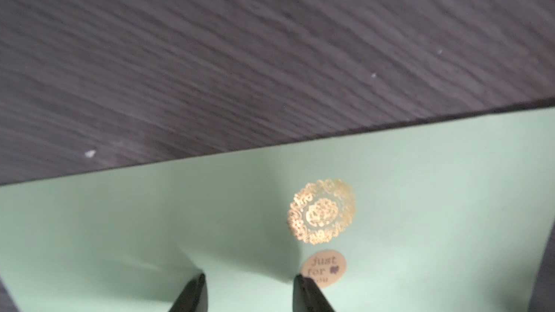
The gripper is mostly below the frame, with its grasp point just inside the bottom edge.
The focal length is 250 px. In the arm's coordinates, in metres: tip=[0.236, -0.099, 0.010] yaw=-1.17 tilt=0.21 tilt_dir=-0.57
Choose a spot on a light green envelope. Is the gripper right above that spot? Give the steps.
Light green envelope: pixel (96, 243)
Where the gripper would land: (243, 292)
Gap right in the image ≈ -0.048 m
Gap up in the image ≈ 0.028 m
Image right, in the arm's axes = (cos(yaw), sin(yaw)) = (cos(-1.17), sin(-1.17)) = (0.390, -0.921)
Image up, in the arm's axes = (-sin(yaw), cos(yaw)) = (0.921, 0.390)
Move = gap right × image right + gap up × image up = -0.048 × (0.390, -0.921) + 0.028 × (0.921, 0.390) = (0.007, 0.055) m
Goal = tip + move = (0.236, -0.099) + (0.007, 0.055) = (0.243, -0.044) m
Length of the move = √(0.007² + 0.055²) = 0.055 m
Lined up (within 0.02 m)? 0.055 ≥ 0.02, so no
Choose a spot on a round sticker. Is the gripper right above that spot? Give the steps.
Round sticker: pixel (325, 267)
Where the gripper would land: (243, 292)
Gap right in the image ≈ 0.032 m
Gap up in the image ≈ 0.007 m
Image right, in the arm's axes = (cos(yaw), sin(yaw)) = (cos(-1.17), sin(-1.17)) = (0.390, -0.921)
Image up, in the arm's axes = (-sin(yaw), cos(yaw)) = (0.921, 0.390)
Move = gap right × image right + gap up × image up = 0.032 × (0.390, -0.921) + 0.007 × (0.921, 0.390) = (0.019, -0.027) m
Goal = tip + move = (0.236, -0.099) + (0.019, -0.027) = (0.255, -0.126) m
Length of the move = √(0.019² + (-0.027)²) = 0.033 m
Lined up (within 0.02 m)? 0.033 ≥ 0.02, so no
